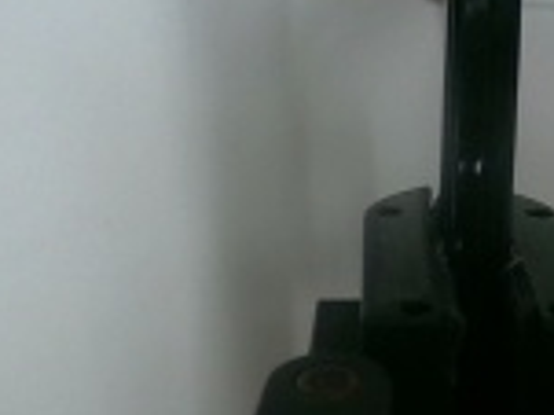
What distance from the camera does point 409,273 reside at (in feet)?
0.286

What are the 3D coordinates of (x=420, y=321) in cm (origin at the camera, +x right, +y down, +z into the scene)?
(1.4, 1.1, 7.8)

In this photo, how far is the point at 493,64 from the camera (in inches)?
3.30

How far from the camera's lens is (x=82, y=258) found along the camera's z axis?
0.215m

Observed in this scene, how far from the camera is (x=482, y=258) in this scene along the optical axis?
0.088 meters

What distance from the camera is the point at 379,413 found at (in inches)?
2.72

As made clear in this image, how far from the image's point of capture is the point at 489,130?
85mm

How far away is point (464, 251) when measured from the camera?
8.8 centimetres

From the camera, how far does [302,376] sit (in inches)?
2.98

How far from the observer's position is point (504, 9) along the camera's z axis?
0.082 metres
